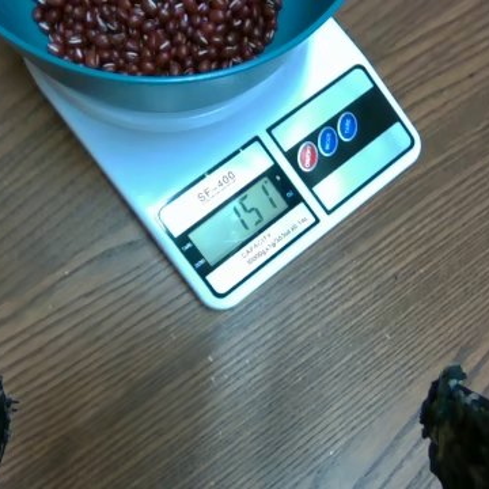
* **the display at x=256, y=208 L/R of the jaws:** right
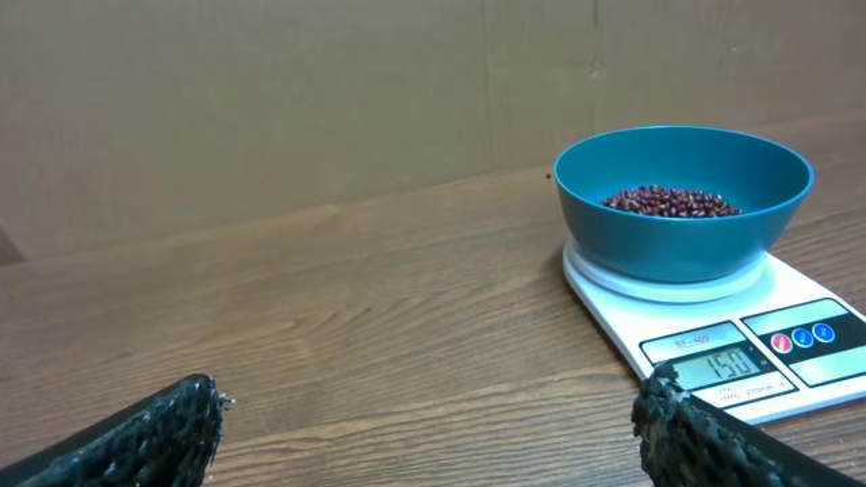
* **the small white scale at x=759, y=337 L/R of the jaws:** right
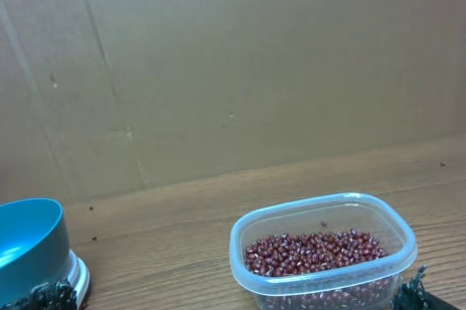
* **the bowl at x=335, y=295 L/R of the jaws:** right
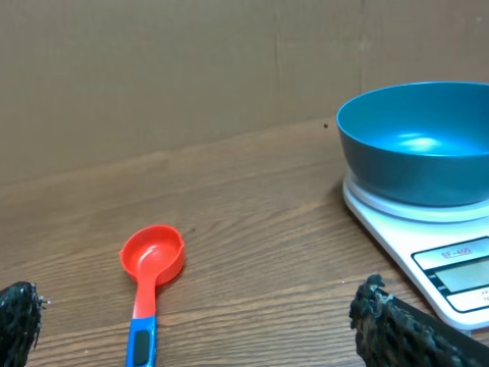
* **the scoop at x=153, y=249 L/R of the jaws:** left
